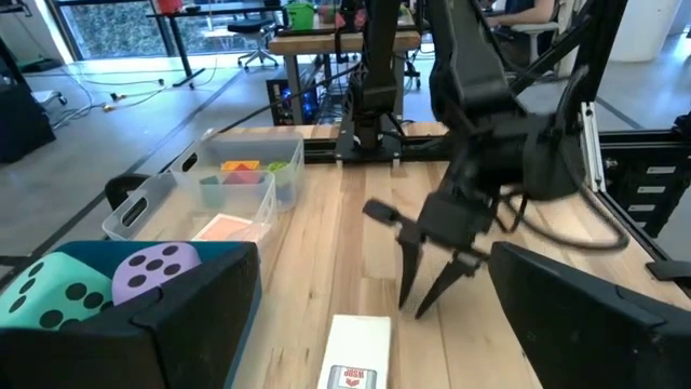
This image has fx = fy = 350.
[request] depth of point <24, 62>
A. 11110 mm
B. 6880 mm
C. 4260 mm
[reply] C.
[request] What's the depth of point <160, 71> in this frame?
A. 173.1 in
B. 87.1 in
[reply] A.
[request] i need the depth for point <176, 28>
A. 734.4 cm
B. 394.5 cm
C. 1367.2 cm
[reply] B.
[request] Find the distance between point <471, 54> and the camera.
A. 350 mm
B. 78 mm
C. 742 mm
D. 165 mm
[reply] A.
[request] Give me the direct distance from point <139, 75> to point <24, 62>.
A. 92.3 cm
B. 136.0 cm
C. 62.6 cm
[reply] B.
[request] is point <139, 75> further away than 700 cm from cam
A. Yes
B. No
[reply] B.
